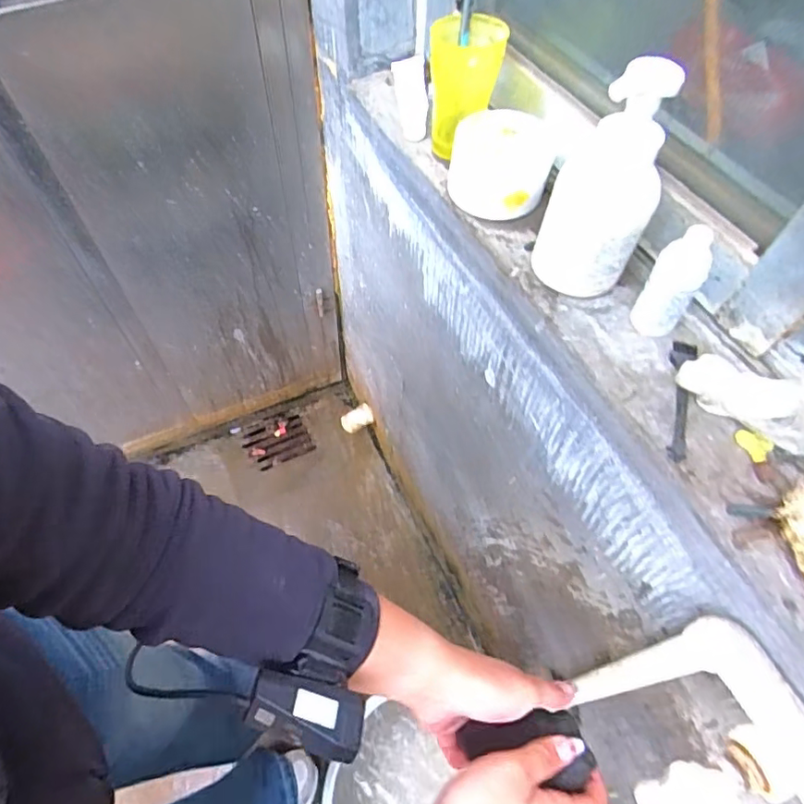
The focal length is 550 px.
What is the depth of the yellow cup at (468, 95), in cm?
59.8
